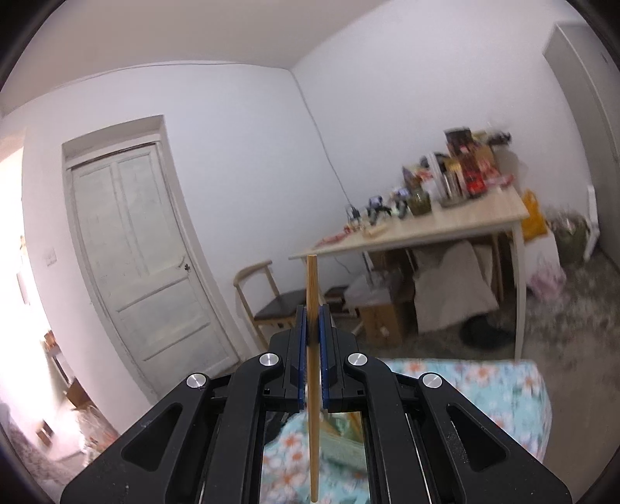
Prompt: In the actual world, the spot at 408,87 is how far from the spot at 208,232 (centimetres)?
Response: 206.1 cm

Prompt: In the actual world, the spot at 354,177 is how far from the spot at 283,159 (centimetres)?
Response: 78.6 cm

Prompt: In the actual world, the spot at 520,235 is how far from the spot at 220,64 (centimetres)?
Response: 268.4 cm

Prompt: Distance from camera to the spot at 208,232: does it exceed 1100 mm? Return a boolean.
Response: True

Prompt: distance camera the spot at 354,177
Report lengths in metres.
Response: 2.401 m

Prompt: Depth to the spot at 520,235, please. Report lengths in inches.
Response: 22.7 in

